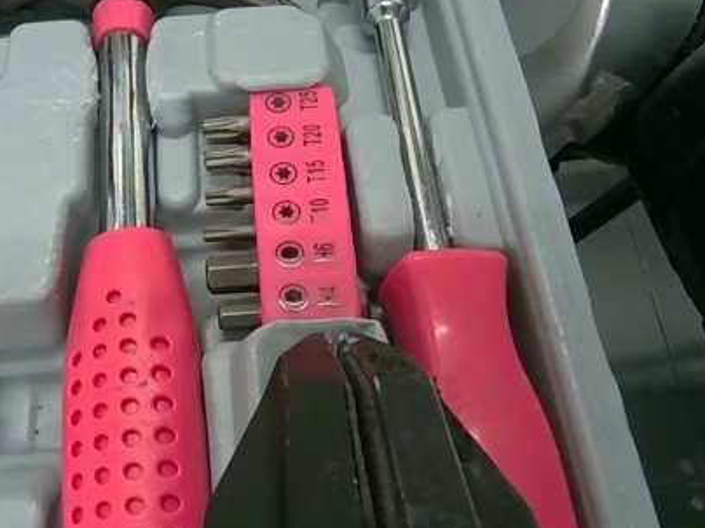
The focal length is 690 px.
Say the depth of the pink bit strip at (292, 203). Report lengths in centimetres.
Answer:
~11.7 centimetres
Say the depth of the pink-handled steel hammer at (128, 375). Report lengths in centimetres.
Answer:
~10.0 centimetres
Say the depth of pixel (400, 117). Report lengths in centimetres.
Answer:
~12.7 centimetres
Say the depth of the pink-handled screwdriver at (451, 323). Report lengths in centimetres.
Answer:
~10.4 centimetres
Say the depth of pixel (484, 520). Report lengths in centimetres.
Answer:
~6.3 centimetres
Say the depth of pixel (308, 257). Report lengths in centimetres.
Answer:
~11.2 centimetres
